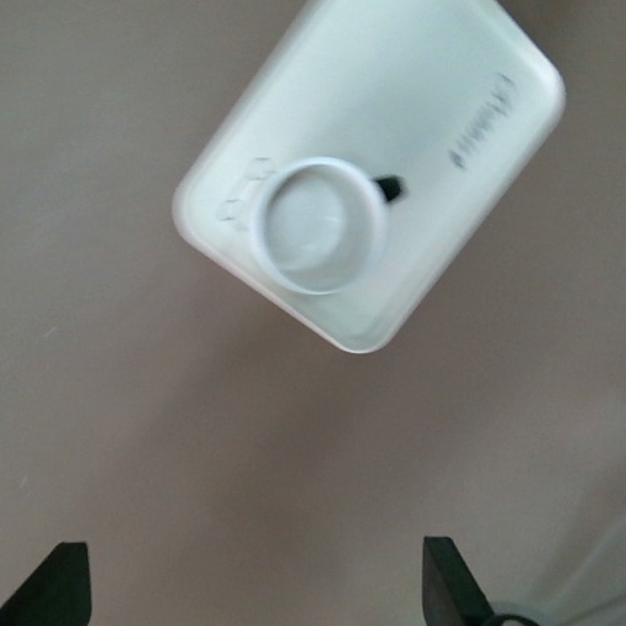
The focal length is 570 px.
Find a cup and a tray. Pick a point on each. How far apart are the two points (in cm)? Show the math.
Cup: at (324, 225), depth ≈ 48.4 cm
Tray: at (464, 69), depth ≈ 47.9 cm
Difference across the image ≈ 17.9 cm
Depth difference = 48.4 - 47.9 = 0.5 cm
Total distance = √(difference across the image² + depth difference²) = √(17.9² + 0.5²) = 17.9 cm
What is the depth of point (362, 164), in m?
0.479
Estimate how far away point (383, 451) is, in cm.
54.7
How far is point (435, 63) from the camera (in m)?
0.473
